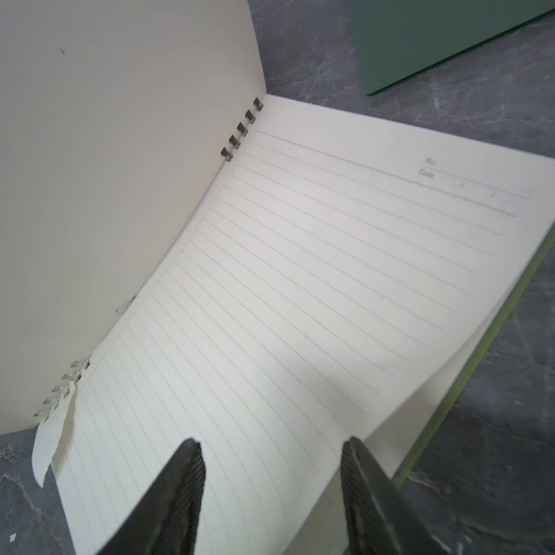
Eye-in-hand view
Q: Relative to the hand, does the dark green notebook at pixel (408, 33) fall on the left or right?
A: Right.
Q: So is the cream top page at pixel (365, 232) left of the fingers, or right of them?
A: Right.
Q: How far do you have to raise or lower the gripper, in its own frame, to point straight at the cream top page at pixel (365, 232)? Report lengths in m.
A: 0.039 m up.
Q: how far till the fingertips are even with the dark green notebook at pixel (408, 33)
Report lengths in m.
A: 0.158 m.
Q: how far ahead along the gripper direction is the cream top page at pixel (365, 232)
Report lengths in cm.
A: 8.0 cm.
